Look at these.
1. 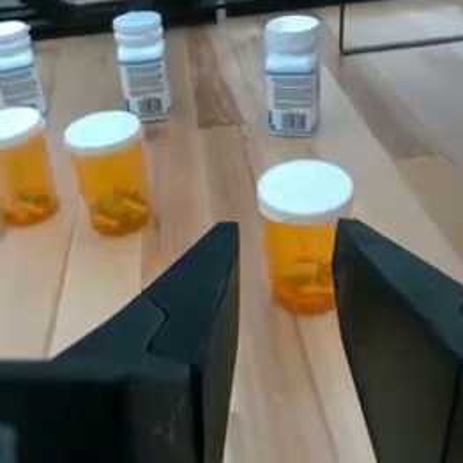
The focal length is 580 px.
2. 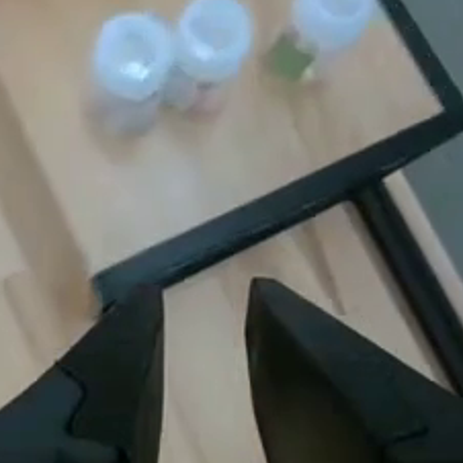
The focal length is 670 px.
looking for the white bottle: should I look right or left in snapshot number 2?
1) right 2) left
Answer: 1
